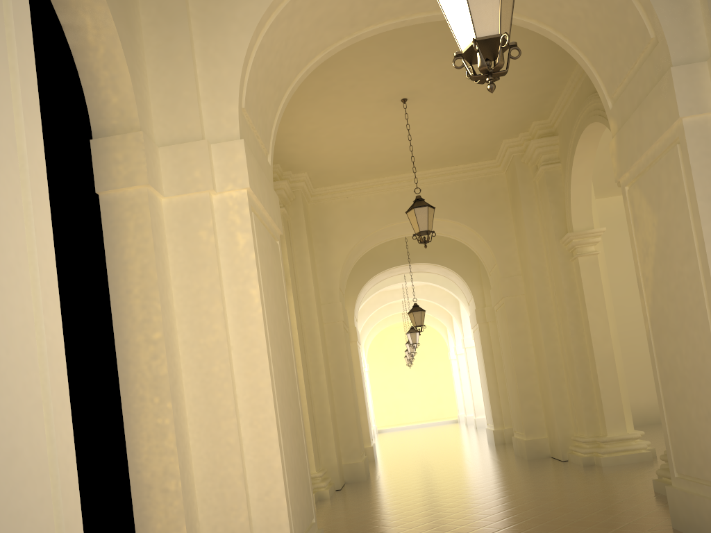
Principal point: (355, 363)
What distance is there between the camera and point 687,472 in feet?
18.7

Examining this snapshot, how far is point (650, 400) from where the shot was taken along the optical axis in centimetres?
1734

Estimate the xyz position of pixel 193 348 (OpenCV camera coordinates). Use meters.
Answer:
(-1.33, -0.13, 4.99)

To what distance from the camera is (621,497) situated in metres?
7.91

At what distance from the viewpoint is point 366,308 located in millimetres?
27275

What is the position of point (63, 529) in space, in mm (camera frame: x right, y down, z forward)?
(-865, 491, 1801)

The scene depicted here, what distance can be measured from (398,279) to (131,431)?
63.6 ft

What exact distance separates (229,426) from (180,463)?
48 cm

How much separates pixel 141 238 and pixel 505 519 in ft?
17.6

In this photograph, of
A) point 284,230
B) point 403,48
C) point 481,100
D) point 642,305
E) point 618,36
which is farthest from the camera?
point 284,230

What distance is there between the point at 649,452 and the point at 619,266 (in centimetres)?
862

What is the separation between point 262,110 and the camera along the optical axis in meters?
5.95

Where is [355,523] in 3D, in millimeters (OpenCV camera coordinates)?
(5, 2264, 8590)

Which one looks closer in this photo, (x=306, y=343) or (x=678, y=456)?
(x=678, y=456)

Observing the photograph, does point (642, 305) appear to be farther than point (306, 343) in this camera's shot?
No

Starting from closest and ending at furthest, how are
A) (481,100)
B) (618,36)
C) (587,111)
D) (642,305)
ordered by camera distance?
(618,36), (642,305), (587,111), (481,100)

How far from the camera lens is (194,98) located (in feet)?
16.8

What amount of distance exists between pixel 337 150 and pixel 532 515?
7797mm

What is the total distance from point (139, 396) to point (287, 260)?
7638mm

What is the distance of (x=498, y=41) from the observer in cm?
341

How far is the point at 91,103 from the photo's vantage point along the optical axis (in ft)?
15.8

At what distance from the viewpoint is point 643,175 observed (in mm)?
5730

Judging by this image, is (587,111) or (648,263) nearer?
(648,263)
